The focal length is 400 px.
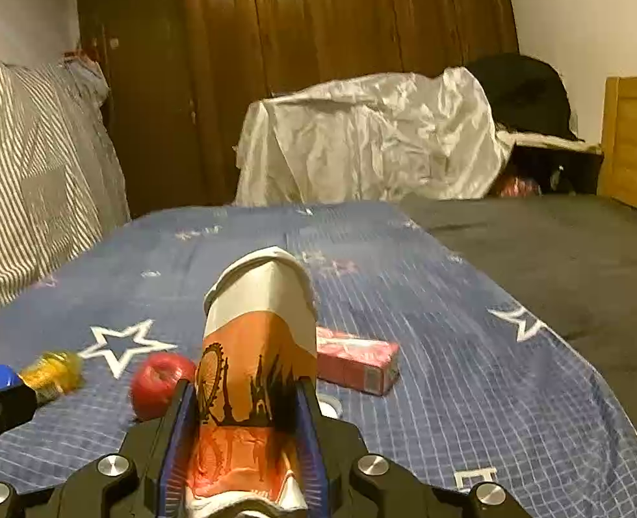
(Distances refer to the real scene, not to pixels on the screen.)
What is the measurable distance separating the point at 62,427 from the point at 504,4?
2636mm

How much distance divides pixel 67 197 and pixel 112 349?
1.407 metres

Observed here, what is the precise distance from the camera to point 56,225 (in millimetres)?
1393

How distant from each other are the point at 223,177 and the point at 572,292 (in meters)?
1.808

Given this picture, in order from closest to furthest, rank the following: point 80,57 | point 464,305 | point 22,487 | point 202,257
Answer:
point 22,487 → point 464,305 → point 202,257 → point 80,57

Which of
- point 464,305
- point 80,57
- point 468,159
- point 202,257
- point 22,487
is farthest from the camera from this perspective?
point 80,57

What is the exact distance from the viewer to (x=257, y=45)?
6.136 ft

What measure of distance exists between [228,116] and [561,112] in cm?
165.9

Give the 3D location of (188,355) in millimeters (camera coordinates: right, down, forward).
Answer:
(-157, 118, 463)

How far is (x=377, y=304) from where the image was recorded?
597 mm

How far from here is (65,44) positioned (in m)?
2.082

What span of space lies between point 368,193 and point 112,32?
2148 millimetres

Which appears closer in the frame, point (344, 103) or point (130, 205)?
point (344, 103)

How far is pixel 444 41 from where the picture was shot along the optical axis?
6.176 ft

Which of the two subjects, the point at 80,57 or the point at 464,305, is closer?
the point at 464,305

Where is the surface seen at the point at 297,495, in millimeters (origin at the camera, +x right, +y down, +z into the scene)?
(-3, 59, 88)

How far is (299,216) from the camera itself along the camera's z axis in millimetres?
1137

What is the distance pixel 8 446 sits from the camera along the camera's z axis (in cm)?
26.9

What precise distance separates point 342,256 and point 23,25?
2.392 m

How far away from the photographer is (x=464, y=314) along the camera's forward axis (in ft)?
1.809

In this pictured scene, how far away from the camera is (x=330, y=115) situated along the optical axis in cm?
153.0

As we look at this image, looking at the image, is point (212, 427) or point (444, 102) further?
point (444, 102)

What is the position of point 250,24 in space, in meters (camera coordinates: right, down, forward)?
(-0.298, -1.240, 1.834)
